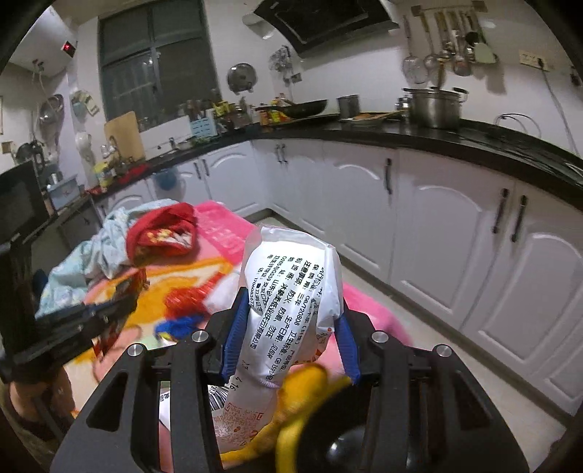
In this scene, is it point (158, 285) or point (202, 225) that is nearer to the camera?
point (158, 285)

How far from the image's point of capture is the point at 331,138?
2.740ft

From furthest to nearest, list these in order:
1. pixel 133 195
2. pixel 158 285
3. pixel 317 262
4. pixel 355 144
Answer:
pixel 133 195, pixel 355 144, pixel 158 285, pixel 317 262

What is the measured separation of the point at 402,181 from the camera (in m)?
0.642

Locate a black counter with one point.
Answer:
(474,142)

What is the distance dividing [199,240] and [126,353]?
556mm

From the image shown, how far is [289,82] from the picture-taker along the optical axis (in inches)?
66.13

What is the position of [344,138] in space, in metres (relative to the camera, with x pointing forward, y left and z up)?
(0.772, -0.210, 0.379)

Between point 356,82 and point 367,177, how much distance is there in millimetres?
867

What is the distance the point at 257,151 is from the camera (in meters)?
1.551

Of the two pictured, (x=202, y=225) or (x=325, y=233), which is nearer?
(x=202, y=225)

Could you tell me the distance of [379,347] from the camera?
0.228ft

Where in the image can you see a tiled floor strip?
[396, 310]

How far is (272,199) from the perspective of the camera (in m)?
1.708

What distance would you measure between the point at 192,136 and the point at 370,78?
5.140 ft

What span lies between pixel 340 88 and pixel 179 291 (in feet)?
5.134

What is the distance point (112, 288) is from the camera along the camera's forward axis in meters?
0.447

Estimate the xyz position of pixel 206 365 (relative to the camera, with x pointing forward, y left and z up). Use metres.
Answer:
(0.064, 0.029, -0.044)

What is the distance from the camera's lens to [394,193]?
2.278ft
